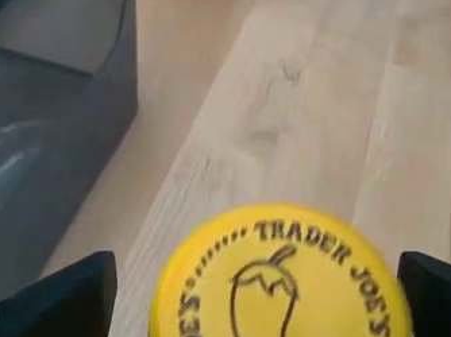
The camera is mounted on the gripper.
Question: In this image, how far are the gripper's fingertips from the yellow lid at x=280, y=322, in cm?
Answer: Estimated at 3.2 centimeters.

